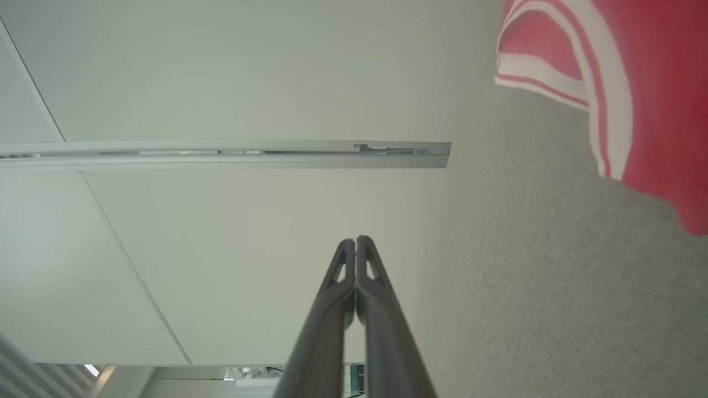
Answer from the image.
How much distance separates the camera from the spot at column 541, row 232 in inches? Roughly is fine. The spot at column 541, row 232 sits about 8 in away.
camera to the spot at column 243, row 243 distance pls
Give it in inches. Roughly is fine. The depth is 34 in.
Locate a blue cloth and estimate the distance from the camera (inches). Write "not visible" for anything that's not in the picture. not visible
